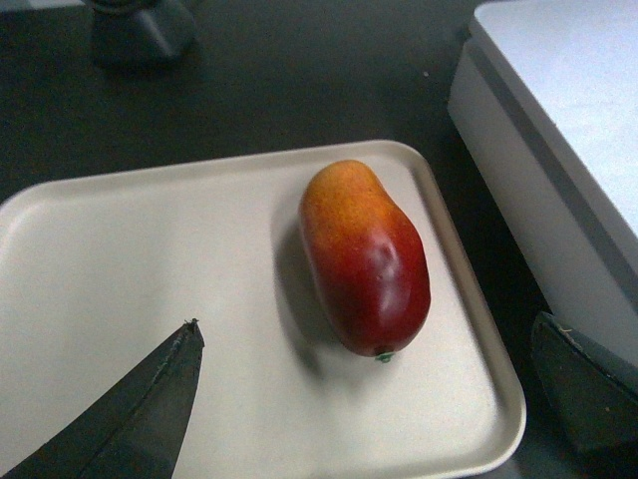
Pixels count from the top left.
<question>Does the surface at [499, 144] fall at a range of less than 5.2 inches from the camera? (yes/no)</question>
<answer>No</answer>
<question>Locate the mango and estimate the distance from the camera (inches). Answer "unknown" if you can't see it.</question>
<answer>[364, 257], 7.3 inches</answer>
